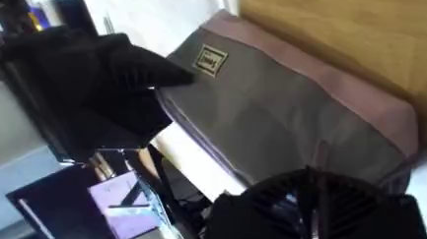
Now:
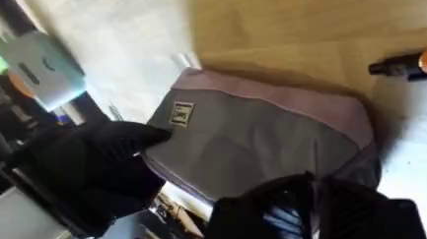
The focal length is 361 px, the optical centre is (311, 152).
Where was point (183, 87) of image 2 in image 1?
[217, 31]
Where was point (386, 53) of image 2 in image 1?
out of view
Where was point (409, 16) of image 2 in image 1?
out of view
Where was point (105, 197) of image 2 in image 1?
[99, 120]
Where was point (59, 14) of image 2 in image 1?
out of view
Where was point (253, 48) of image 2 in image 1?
[312, 14]
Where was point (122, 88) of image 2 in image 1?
[129, 3]
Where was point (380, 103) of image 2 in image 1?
out of view
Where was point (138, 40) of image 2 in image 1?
out of view
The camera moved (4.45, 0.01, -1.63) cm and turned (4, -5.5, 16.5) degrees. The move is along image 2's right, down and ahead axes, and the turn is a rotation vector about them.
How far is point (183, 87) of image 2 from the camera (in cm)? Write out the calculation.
In image 1: (217, 31)
Lens distortion: small
Without the rotation = (217, 31) rotated by (-4, 5.5, -16.5) degrees = (229, 86)
Parallax in x = 229 − 183 = 46 px
Pixels from centre = 229 − 311 = -82 px
Depth = (focal length × move right − pixels from centre × move ahead) / parallax = (361 × 4.45 − (-82) × (-1.63)) / 46 = (1606.45 − 133.66) / 46 = 1472.79 / 46 = 32.0 cm
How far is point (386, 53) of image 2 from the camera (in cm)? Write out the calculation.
In image 1: out of view, so can't triangulate
Depth ≈ 20.0 cm
